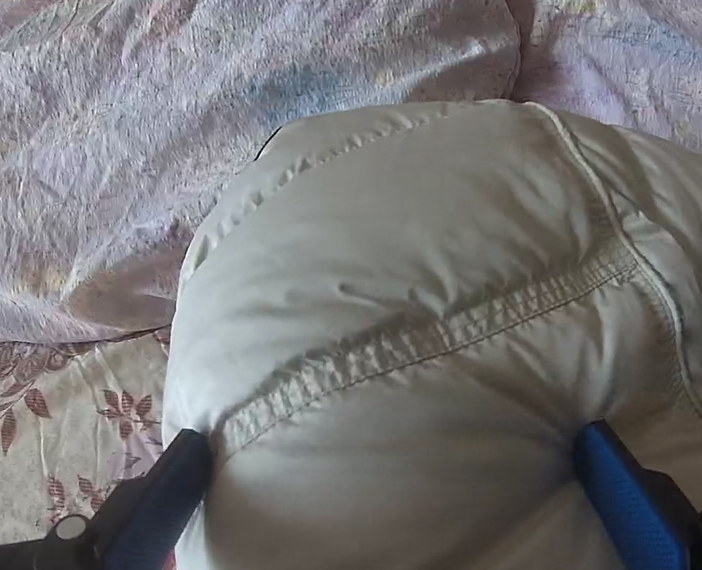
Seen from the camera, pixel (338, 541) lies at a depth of 8.0 cm.
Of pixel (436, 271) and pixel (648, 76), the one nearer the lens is pixel (436, 271).
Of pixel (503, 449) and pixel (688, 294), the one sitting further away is pixel (688, 294).
